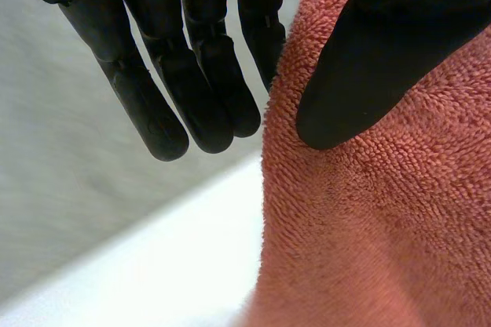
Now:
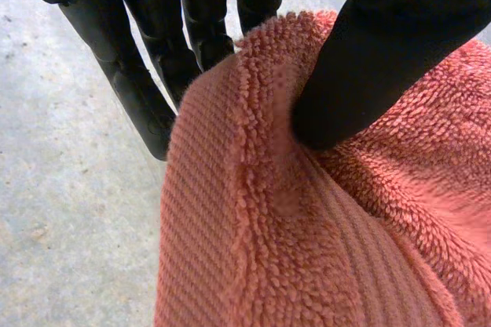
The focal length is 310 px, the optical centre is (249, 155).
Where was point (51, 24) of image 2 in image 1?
out of view
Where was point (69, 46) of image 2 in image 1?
out of view
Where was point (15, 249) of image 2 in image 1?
out of view
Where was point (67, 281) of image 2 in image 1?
out of view
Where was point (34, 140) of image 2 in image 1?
out of view
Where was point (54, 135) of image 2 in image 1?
out of view
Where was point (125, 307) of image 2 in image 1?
out of view
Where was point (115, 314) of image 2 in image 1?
out of view
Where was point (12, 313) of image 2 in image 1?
out of view
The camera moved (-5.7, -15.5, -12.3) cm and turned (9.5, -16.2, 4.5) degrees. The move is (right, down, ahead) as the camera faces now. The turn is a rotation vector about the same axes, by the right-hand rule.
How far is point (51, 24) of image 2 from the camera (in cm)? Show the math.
Match in image 1: out of view, so can't triangulate
Depth ≈ 68.7 cm
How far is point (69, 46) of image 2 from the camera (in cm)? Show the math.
Match in image 1: out of view, so can't triangulate
Depth ≈ 69.1 cm
